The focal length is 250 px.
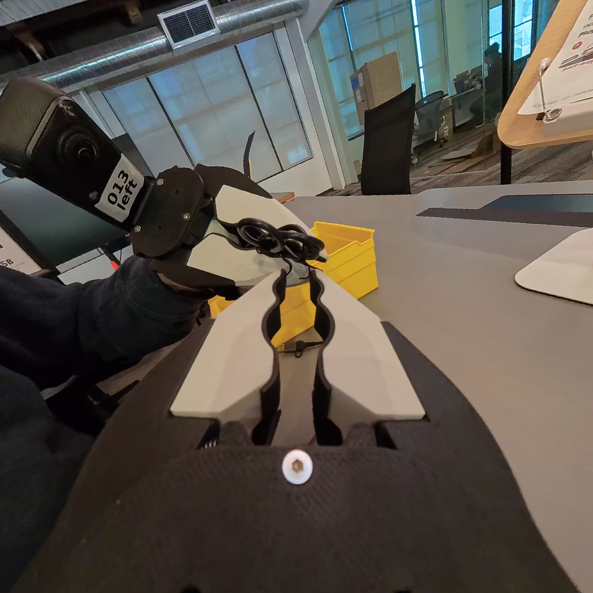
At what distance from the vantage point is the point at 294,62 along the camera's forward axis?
14.515ft

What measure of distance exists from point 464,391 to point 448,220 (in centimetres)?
44.2

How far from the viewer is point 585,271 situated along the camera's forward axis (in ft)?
0.957

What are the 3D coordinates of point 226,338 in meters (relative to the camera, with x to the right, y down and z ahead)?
(-0.024, 0.015, 0.086)

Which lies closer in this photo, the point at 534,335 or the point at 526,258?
the point at 534,335

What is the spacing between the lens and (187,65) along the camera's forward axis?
13.157 ft

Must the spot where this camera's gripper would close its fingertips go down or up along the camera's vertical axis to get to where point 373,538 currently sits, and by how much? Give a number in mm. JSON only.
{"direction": "down", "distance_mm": 55}

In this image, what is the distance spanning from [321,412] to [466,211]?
553mm

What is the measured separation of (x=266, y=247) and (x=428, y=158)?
5379 millimetres

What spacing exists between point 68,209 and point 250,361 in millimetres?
4020

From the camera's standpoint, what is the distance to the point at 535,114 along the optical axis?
270 mm

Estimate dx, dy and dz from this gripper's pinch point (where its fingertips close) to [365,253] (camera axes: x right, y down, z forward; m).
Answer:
(0.108, -0.052, 0.237)

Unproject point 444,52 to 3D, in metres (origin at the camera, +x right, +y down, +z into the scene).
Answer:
(2.821, -4.660, 4.749)

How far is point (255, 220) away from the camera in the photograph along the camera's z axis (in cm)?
13.0

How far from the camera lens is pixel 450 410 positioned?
64 mm

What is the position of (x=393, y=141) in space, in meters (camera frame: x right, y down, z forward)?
(0.457, -0.728, 1.171)

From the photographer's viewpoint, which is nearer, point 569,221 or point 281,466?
point 281,466

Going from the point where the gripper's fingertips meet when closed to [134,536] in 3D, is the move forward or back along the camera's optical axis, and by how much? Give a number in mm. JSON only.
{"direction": "back", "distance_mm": 112}

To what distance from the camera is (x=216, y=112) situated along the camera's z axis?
4.346m

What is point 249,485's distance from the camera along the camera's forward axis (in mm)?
47

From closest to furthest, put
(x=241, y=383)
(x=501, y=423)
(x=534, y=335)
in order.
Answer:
(x=241, y=383)
(x=501, y=423)
(x=534, y=335)

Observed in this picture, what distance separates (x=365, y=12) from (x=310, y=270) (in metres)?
6.548

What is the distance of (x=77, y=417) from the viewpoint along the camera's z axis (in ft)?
1.309

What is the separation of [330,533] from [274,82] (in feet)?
19.385

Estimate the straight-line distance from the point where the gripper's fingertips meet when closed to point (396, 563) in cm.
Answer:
12.8

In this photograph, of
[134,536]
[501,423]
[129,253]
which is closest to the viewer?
[134,536]
